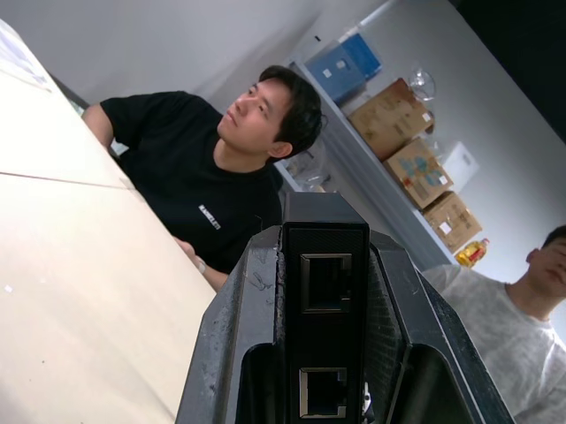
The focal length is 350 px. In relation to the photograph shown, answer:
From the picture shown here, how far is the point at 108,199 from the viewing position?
1.619 feet

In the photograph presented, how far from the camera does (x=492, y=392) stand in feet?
0.180

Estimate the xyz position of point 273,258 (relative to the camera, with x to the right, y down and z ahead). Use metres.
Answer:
(-0.002, 0.010, 0.076)

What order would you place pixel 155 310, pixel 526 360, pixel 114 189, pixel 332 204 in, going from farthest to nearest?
1. pixel 526 360
2. pixel 114 189
3. pixel 155 310
4. pixel 332 204

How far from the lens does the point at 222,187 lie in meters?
0.883

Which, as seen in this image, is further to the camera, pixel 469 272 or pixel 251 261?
pixel 469 272

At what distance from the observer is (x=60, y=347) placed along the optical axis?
221mm

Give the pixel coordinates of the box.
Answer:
(418, 171)

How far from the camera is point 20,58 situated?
1.871 ft

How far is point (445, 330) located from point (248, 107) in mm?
812

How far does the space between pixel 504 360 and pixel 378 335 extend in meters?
0.965

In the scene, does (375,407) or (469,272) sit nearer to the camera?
(375,407)

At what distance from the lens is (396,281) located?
6.9 cm

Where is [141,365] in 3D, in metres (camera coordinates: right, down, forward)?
(-0.117, 0.126, 0.285)

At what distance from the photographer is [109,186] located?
547 mm

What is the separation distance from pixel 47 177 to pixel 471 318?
0.934 m

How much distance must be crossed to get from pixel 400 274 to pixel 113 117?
0.916 meters

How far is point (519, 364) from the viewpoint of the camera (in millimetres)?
823
